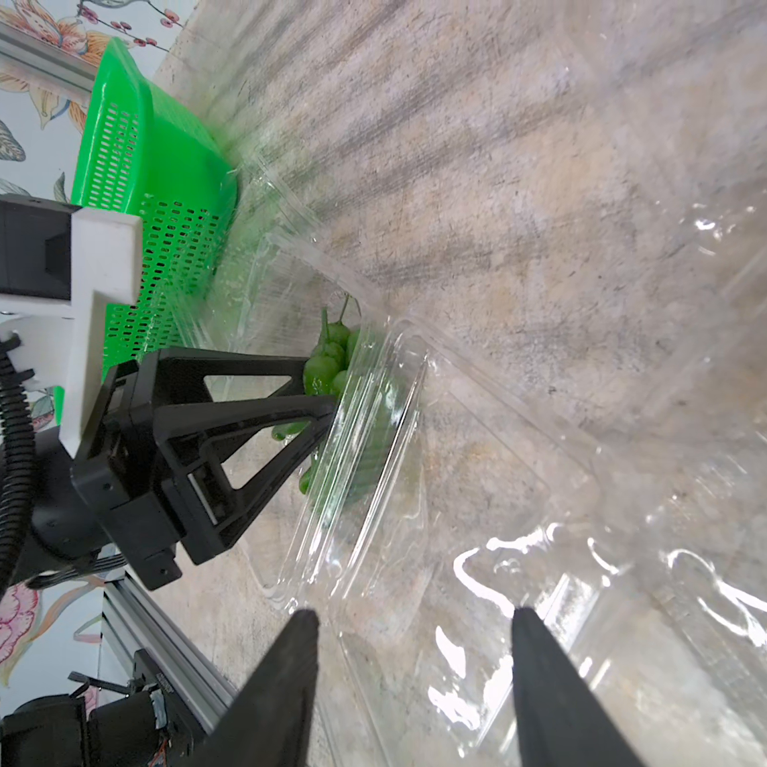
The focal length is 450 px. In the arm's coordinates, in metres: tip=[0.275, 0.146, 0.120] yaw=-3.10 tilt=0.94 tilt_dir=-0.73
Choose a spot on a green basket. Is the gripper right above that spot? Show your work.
Green basket: at (152, 169)
Where the gripper would land: (616, 558)
Offset right in the image ≈ -0.324 m
Offset up in the image ≈ 0.248 m
Image right, in the arm's axes = (cos(yaw), sin(yaw)) = (cos(-3.10), sin(-3.10)) = (-0.999, -0.042)
Image up, in the arm's axes = (-sin(yaw), cos(yaw)) = (0.042, -0.999)
Move = offset right · image right + offset up · image up = -0.324 · (-0.999, -0.042) + 0.248 · (0.042, -0.999) = (0.334, -0.234) m
New position = tip + move = (0.275, 0.146) + (0.334, -0.234) = (0.609, -0.088) m
Distance to move = √(0.334² + (-0.234)²) = 0.408 m
Lined up (within 0.02 m)? 0.408 ≥ 0.02, so no
